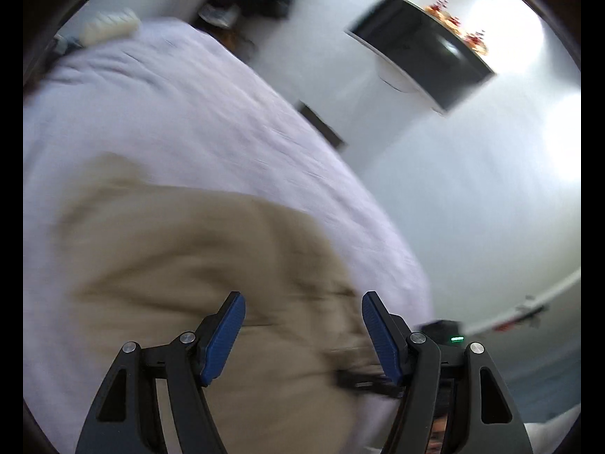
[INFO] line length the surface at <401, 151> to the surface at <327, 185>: 86.8 cm
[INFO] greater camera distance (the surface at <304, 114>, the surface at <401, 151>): the surface at <304, 114>
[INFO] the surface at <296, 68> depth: 114.4 cm
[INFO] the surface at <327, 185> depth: 48.1 cm
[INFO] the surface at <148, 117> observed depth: 30.2 cm
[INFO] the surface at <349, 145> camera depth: 122.8 cm
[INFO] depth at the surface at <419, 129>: 95.8 cm
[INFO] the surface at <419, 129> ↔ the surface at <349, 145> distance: 44.6 cm
